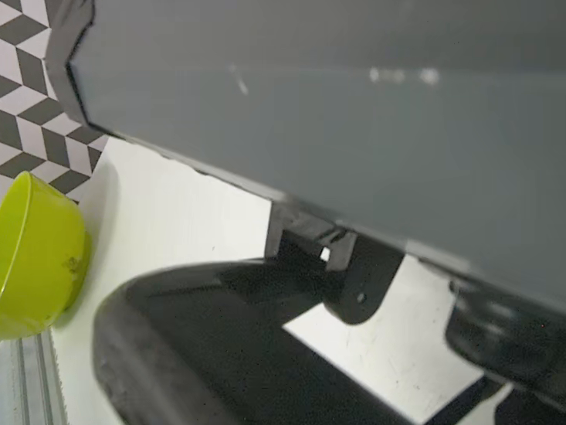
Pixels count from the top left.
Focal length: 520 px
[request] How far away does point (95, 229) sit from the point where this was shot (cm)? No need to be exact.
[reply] 40 centimetres
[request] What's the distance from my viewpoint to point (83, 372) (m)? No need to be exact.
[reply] 0.33 metres
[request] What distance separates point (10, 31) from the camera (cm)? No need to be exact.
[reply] 42 centimetres
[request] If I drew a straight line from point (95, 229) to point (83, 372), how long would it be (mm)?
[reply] 109 millimetres
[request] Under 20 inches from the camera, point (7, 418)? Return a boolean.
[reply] true
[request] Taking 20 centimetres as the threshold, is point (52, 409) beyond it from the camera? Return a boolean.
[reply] true
